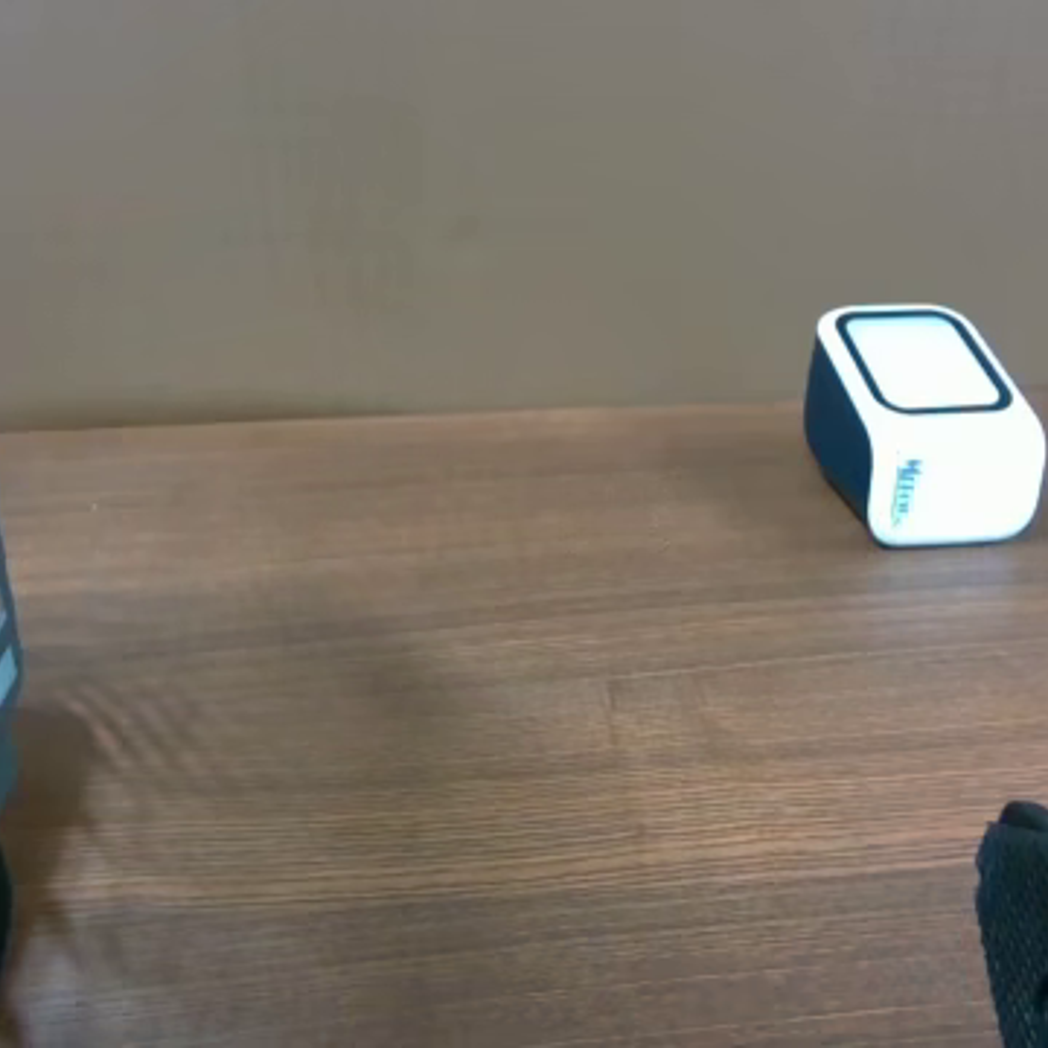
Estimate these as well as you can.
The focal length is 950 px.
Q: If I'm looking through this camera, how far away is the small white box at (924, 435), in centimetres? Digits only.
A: 45.0
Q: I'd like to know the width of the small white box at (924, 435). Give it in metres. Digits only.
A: 0.121
